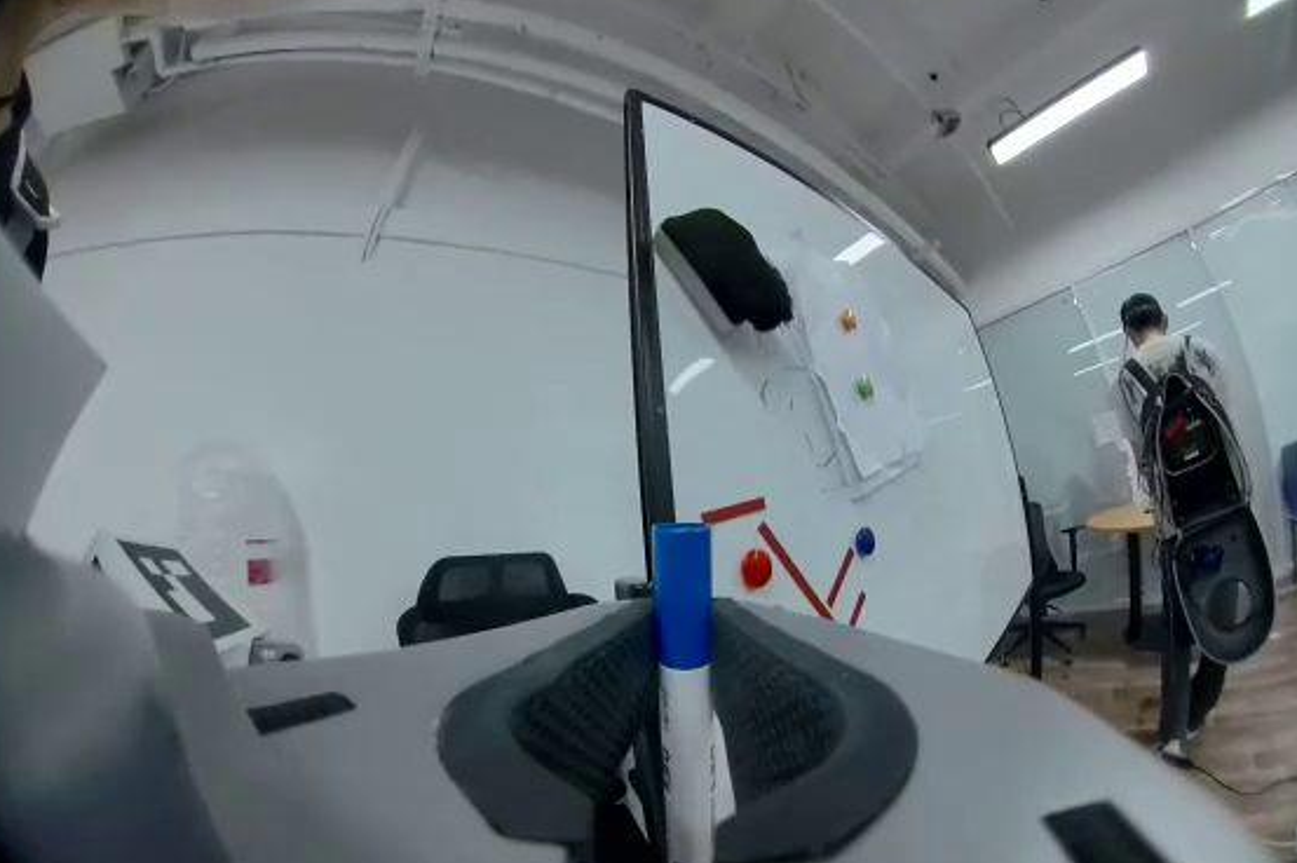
**Question:** Work out how far the whiteboard at (x=756, y=406) is from the camera's viewpoint. (in mm) Digits only.
**Answer:** 313

**Question:** Estimate, in the real 3D scene, the distance from the blue cap at (x=683, y=547) to the whiteboard at (x=756, y=406). (in mm) Digits only.
**Answer:** 228

**Question:** I'm curious how wide the blue cap is. (in mm) Digits only.
**Answer:** 17

**Question:** What's the depth of the blue cap in this frame, in mm? Digits only.
**Answer:** 101

